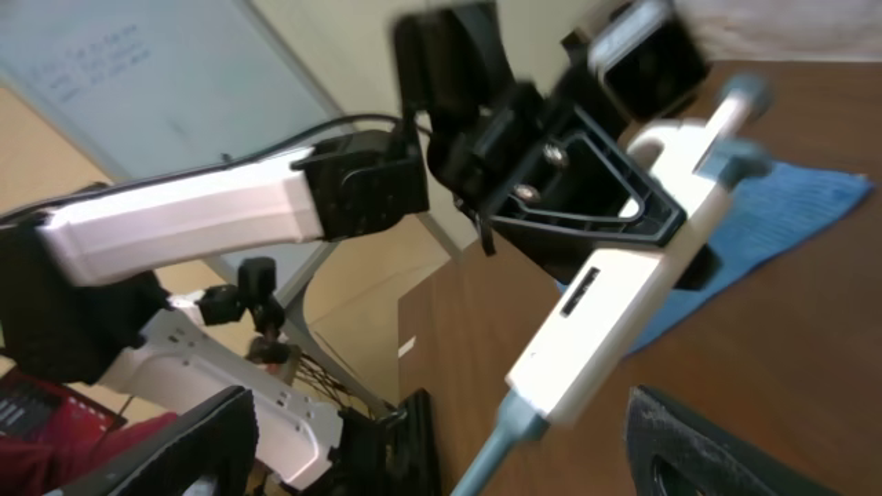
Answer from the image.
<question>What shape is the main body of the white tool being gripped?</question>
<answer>It is long and roughly box-shaped, narrowing to a thin tip at one end.</answer>
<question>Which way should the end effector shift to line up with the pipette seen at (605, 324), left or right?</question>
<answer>right</answer>
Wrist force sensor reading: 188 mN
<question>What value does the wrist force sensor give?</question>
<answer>188 mN</answer>
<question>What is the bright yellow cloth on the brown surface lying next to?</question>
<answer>The cloth is blue, not yellow, and it lies beside the tool held by the black gripper.</answer>
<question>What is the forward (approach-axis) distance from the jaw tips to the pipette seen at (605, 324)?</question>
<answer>2.7 in</answer>
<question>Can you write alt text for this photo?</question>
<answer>A black and white robot arm grips a white tool with a grey tip over a brown table, with a whiteboard in the background.</answer>
